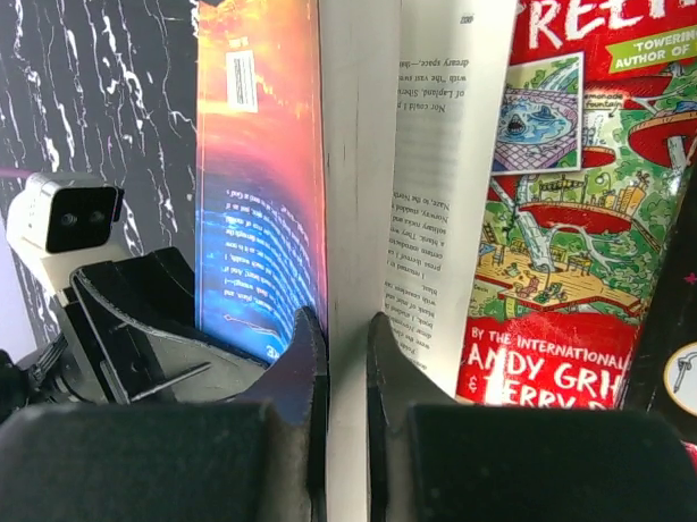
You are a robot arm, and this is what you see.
The depth of the surface at (124, 8) is 33.6 centimeters.
Looking through the camera, the surface at (392, 308) is about 21.0 centimeters away.
Looking through the camera, the surface at (182, 30) is about 29.7 centimeters away.
The surface at (322, 123) and the surface at (392, 308) sit about 11.2 centimeters from each other.
The surface at (136, 262) has a depth from the camera of 26.9 centimeters.
For the surface at (322, 123) versus the surface at (245, 234), closer to the camera is the surface at (322, 123).
The depth at the surface at (321, 38) is 11.4 centimeters.
A straight line from the surface at (182, 30) to the surface at (245, 234) would be 20.0 centimeters long.
